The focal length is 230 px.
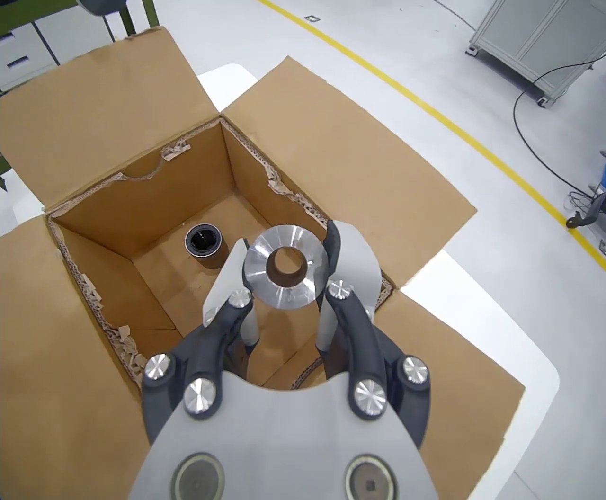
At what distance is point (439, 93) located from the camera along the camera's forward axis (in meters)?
1.655

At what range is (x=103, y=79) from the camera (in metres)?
0.233

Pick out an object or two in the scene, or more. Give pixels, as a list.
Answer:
- silver metal ring (265,290)

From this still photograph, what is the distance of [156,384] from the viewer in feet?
0.216

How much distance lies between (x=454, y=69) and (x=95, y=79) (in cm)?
266.0

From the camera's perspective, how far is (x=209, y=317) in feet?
0.274

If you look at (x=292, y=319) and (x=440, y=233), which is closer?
(x=440, y=233)

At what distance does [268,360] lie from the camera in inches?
12.83

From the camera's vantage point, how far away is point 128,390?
173 millimetres

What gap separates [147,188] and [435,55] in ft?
8.953

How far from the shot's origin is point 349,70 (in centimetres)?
166.7

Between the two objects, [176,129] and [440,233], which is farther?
[176,129]

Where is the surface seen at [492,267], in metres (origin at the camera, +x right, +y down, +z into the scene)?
(1.029, 0.137, 1.098)

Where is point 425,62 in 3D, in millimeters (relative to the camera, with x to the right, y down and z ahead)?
(1154, -1550, 1821)

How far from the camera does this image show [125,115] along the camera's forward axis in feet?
0.814

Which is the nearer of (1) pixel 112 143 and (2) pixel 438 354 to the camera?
(2) pixel 438 354

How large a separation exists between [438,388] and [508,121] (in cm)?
240.7
